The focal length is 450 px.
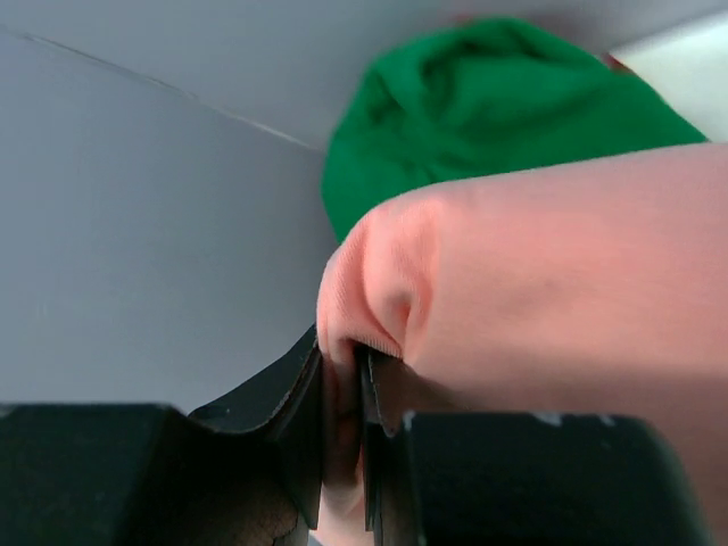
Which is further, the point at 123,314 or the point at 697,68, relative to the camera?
the point at 123,314

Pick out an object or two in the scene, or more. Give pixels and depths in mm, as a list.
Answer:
- bright green t-shirt (489, 115): 207 mm
- salmon-pink t-shirt (546, 284): 99 mm

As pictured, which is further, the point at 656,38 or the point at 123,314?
the point at 123,314

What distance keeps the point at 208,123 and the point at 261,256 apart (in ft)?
0.372

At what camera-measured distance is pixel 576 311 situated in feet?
0.324

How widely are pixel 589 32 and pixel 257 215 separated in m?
0.267

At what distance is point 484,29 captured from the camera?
0.193 meters

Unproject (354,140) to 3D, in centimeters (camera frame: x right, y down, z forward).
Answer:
(-0.5, -8.3, 27.3)

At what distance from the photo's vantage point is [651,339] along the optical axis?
9.4 cm

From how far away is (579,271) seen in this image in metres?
0.098

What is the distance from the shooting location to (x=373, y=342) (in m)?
0.107

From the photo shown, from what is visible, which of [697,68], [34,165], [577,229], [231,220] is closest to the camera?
[577,229]

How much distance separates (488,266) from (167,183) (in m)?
0.288

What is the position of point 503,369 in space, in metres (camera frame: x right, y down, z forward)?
(0.032, 0.021, 0.102)

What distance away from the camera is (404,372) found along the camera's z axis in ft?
0.318

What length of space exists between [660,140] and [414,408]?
0.175m

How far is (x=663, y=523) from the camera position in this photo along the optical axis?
1.11 inches

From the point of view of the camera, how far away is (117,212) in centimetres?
29.8
